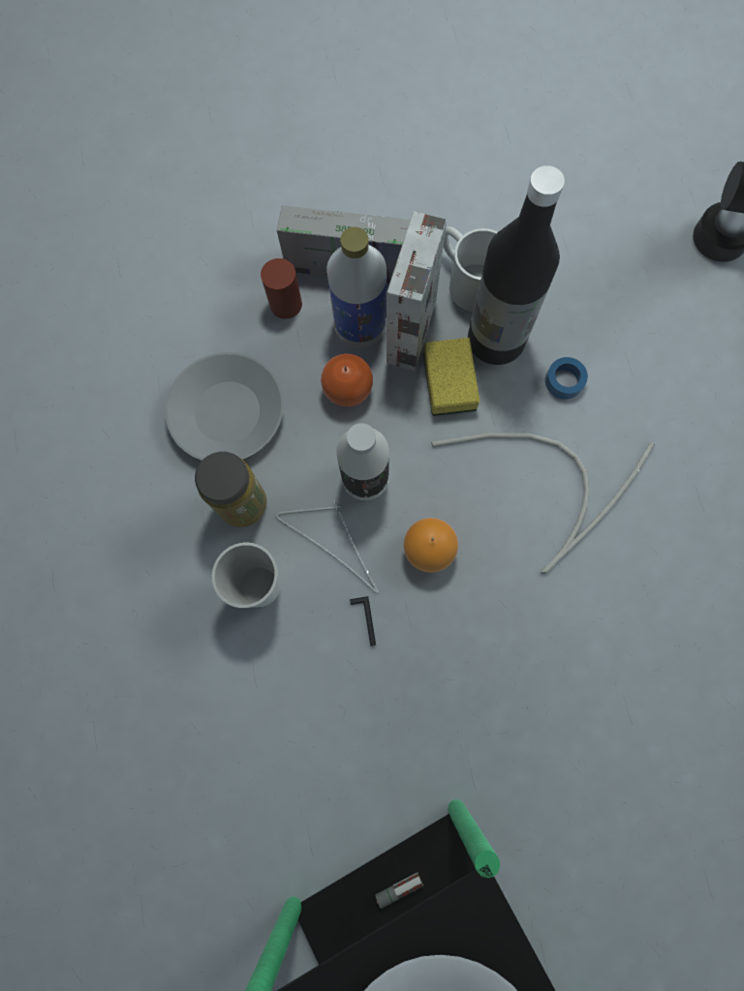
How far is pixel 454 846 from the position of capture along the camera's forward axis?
0.765 m

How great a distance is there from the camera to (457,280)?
0.890 m

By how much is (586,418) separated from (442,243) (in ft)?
0.933

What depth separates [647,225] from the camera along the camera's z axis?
96.3cm

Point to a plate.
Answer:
(224, 405)

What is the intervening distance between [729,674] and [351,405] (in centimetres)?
54.2

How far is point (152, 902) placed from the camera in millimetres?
762

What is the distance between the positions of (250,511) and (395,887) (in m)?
0.433

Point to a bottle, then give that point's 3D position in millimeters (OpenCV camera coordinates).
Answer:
[357, 289], at (-16, -231, 795)

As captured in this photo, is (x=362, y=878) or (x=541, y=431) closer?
(x=362, y=878)

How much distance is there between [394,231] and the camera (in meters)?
0.865

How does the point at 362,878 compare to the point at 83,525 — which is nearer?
the point at 362,878

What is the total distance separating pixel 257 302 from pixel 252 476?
11.46 inches

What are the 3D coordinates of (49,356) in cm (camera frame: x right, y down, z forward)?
(-42.3, -18.2, 93.0)

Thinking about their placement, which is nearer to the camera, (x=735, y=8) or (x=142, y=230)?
(x=142, y=230)

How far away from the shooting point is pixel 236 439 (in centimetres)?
89.1

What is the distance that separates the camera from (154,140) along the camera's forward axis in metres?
1.014

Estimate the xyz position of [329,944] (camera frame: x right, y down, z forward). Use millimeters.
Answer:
(-44, 471, 743)

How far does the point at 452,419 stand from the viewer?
89.7 cm
